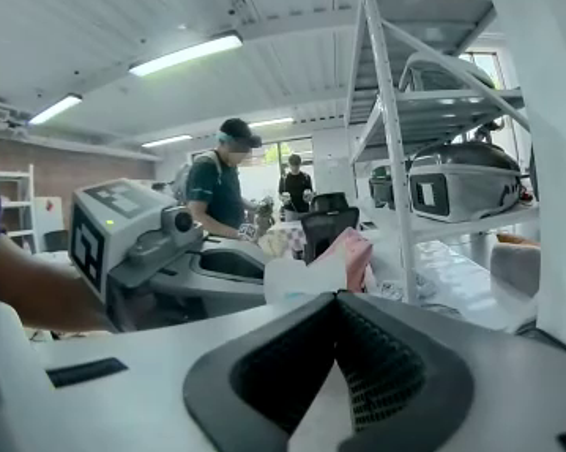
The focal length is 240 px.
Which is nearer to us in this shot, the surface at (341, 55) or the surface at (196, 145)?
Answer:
The surface at (341, 55).
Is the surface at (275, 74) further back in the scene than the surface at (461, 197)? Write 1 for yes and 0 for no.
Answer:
1
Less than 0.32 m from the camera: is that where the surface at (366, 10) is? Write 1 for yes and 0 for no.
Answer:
0
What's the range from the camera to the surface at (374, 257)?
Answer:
Around 1.60 m.
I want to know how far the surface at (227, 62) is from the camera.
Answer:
Around 2.37 m.
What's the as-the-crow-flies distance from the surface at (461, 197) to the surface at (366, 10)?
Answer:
Around 0.66 m.
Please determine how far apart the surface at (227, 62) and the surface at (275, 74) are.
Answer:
Around 0.67 m.
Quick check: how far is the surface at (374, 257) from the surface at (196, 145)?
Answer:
Around 3.83 m.
